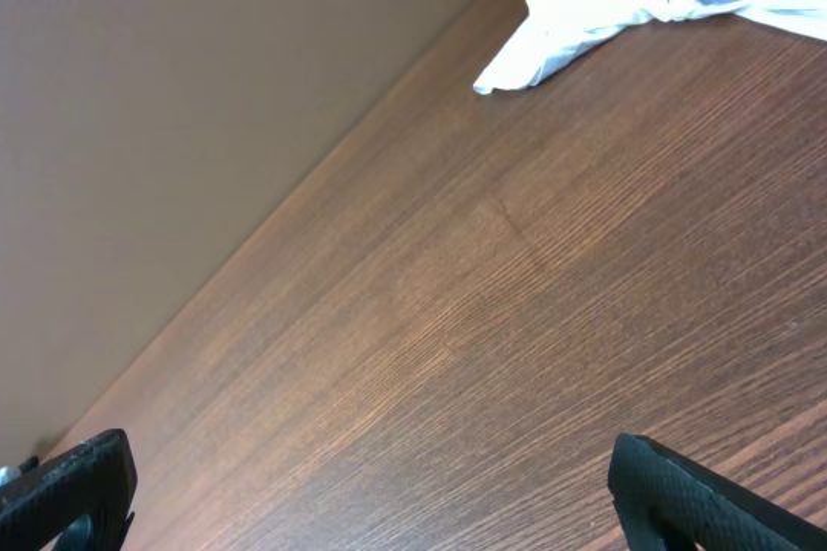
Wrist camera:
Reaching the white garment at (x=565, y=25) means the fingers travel 5.4 inches right, 3.5 inches up and 13.7 inches forward.
